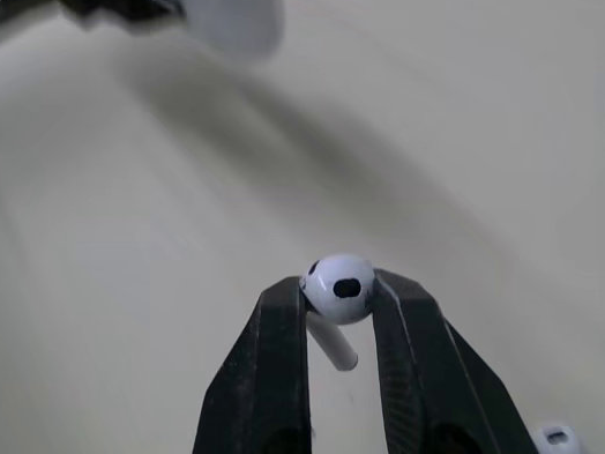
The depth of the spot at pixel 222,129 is 0.276 m.
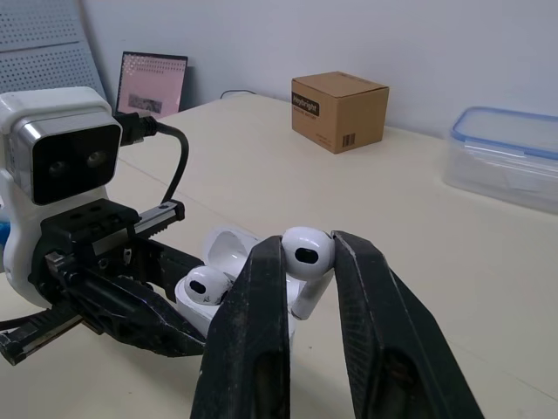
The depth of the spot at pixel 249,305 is 0.066 m.
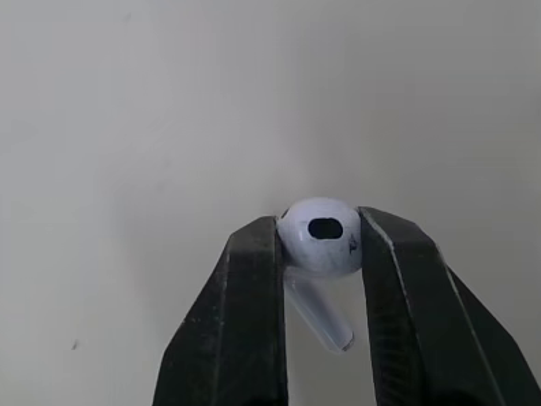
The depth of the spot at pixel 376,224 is 0.088 m.
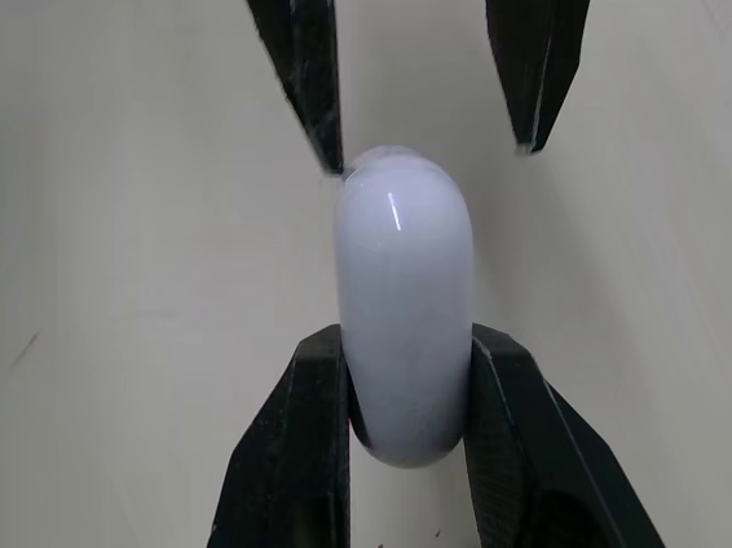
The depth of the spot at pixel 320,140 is 0.085 m.
